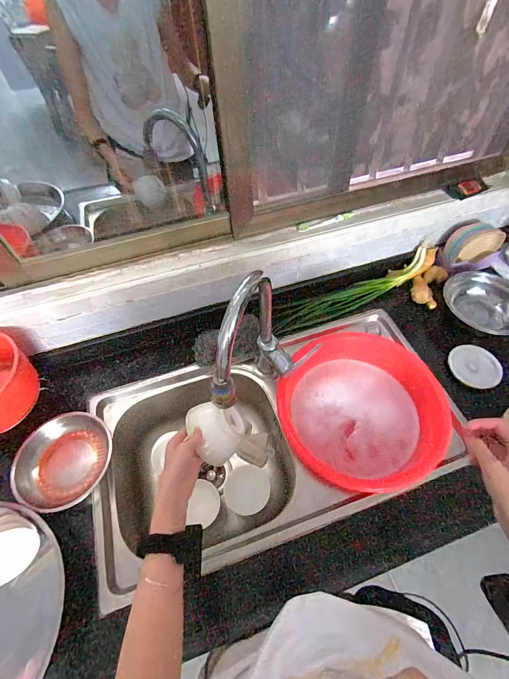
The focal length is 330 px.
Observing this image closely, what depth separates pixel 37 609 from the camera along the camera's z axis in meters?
0.530

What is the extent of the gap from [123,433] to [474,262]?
3.250 ft

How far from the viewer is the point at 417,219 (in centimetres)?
81.1

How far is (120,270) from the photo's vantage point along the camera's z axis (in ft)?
2.276

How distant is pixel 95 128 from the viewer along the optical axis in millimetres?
1120

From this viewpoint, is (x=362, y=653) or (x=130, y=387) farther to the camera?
(x=130, y=387)

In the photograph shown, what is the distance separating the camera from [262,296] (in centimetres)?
57.4

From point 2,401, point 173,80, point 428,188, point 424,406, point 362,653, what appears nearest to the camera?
point 362,653

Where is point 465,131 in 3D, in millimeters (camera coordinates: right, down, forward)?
(564, -554, 872)

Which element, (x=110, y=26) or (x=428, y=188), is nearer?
(x=428, y=188)

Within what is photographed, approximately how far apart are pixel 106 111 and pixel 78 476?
1.142 metres

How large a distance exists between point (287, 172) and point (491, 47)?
1.784 feet

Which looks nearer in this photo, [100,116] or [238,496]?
[238,496]

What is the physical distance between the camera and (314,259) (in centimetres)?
79.6

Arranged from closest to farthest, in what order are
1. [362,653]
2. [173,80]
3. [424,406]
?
[362,653]
[424,406]
[173,80]

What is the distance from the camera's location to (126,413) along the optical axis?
738mm

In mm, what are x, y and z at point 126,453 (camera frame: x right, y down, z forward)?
(-282, 251, 722)

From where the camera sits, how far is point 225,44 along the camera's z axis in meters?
0.468

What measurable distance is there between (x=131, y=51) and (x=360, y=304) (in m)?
1.037

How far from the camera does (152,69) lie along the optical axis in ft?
3.379

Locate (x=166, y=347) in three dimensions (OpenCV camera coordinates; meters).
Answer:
(-0.213, 0.020, 0.794)

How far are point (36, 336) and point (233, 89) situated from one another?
60.8 cm

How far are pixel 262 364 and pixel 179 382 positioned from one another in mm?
201
